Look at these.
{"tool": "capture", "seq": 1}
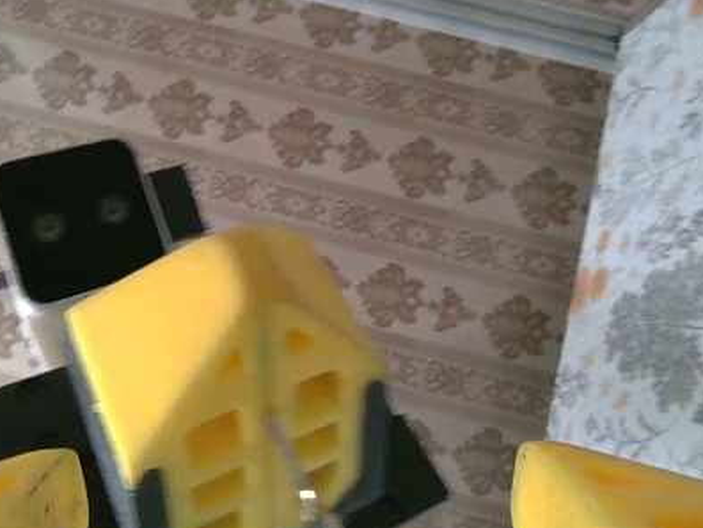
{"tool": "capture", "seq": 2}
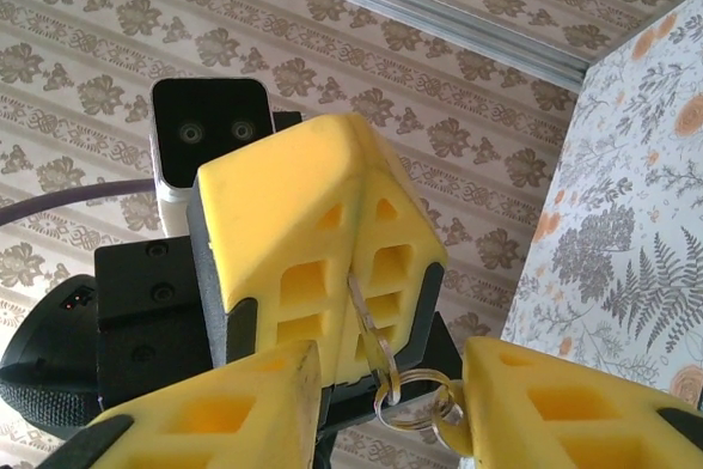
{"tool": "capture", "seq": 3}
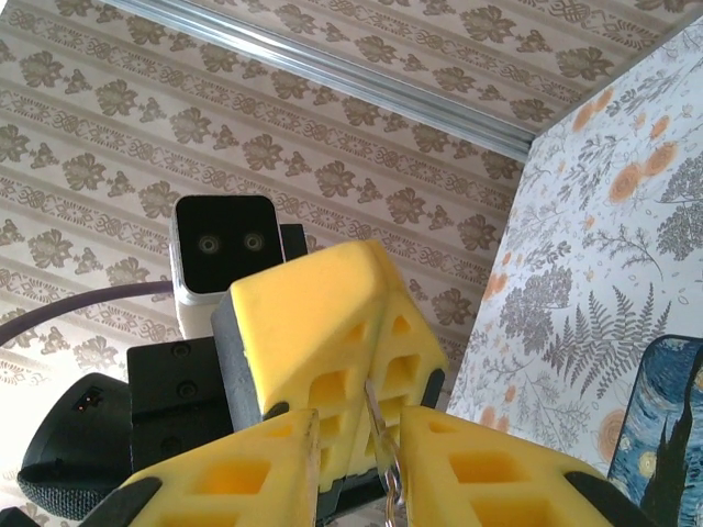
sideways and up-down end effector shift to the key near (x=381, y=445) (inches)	0.2 right, 0.6 down
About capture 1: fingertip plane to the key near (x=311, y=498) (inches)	1.0
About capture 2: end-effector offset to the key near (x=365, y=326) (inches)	0.2 left, 0.0 up, 0.3 forward
